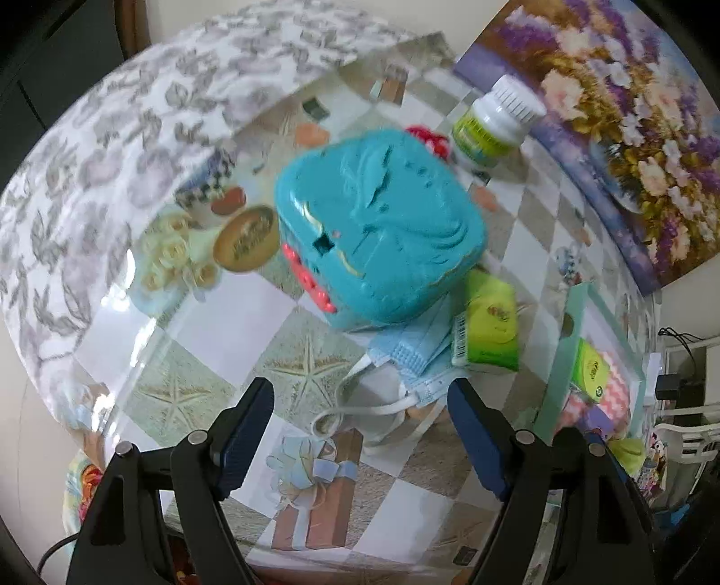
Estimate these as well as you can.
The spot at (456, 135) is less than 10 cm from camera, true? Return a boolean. false
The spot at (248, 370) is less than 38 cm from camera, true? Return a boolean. true
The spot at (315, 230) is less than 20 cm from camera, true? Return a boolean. true
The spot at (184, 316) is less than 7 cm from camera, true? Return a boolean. false
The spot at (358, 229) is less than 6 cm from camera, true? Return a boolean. false
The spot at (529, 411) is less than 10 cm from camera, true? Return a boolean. false
